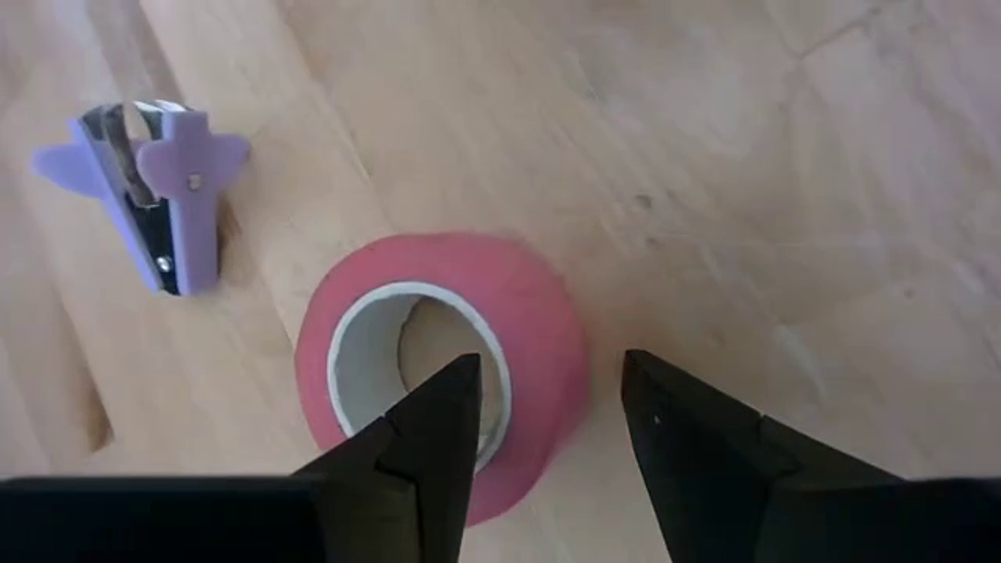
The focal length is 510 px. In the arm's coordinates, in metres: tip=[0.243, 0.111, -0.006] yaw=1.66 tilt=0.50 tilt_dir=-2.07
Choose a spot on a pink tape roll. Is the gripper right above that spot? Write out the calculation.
Pink tape roll: at (545, 352)
Going straight down, the gripper lands at: (551, 371)
Error right in the image ≈ 0.002 m
Error up in the image ≈ 0.007 m
Image right, in the arm's axes = (cos(yaw), sin(yaw)) = (cos(1.66), sin(1.66)) = (-0.089, 0.996)
Image up, in the arm's axes = (-sin(yaw), cos(yaw)) = (-0.996, -0.089)
Move = error right × image right + error up × image up = 0.002 × (-0.089, 0.996) + 0.007 × (-0.996, -0.089) = (-0.007, 0.001) m
Target = tip + move = (0.243, 0.111) + (-0.007, 0.001) = (0.236, 0.112) m
Distance to move = √((-0.007)² + 0.001²) = 0.007 m
Lined up (within 0.02 m)? 0.007 < 0.02, so yes
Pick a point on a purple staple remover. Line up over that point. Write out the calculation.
Purple staple remover: at (158, 193)
Going straight down, the gripper lands at: (551, 371)
Error right in the image ≈ -0.105 m
Error up in the image ≈ 0.040 m
Image right, in the arm's axes = (cos(yaw), sin(yaw)) = (cos(1.66), sin(1.66)) = (-0.089, 0.996)
Image up, in the arm's axes = (-sin(yaw), cos(yaw)) = (-0.996, -0.089)
Move = error right × image right + error up × image up = -0.105 × (-0.089, 0.996) + 0.040 × (-0.996, -0.089) = (-0.030, -0.108) m
Target = tip + move = (0.243, 0.111) + (-0.030, -0.108) = (0.213, 0.003) m
Distance to move = √((-0.030)² + (-0.108)²) = 0.112 m
Lined up to begin with (within 0.02 m)? 0.112 ≥ 0.02, so no
